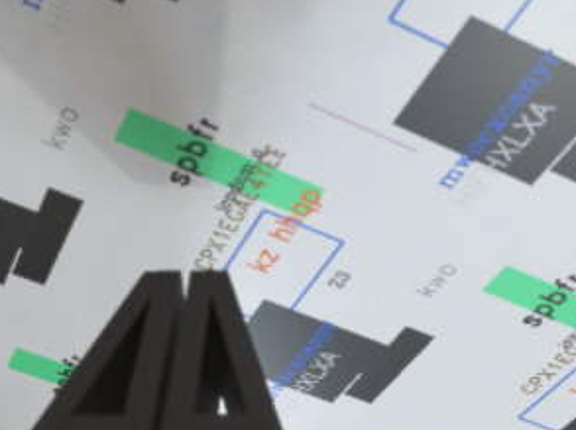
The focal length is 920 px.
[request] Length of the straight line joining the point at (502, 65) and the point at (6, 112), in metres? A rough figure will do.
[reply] Just about 0.06 m.
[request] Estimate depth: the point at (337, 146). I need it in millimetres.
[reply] It's about 114 mm away.
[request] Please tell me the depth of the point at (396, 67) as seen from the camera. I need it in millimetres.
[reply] It's 105 mm away.
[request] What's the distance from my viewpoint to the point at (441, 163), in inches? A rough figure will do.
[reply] It's about 5 in away.
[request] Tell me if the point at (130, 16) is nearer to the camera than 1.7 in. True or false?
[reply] false
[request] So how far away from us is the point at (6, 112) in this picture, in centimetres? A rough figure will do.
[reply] The depth is 12 cm.
